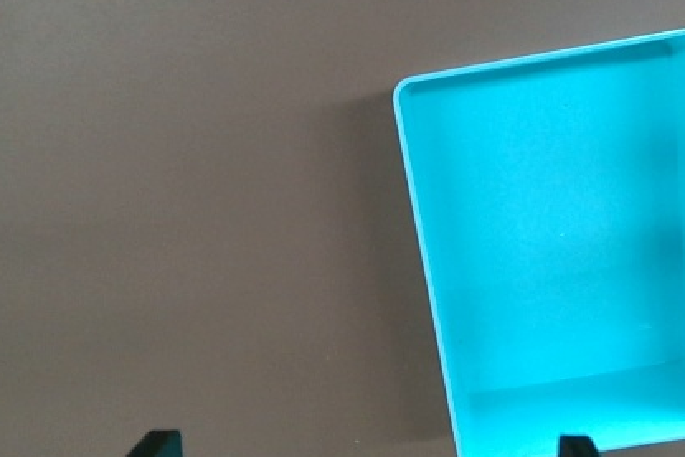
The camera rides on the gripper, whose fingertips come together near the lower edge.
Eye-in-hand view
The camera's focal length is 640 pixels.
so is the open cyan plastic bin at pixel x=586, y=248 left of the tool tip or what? no
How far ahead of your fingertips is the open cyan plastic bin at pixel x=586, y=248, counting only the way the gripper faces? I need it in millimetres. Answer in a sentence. In the gripper's forward direction, the gap from the tips to the open cyan plastic bin at pixel x=586, y=248 measures 407 mm.
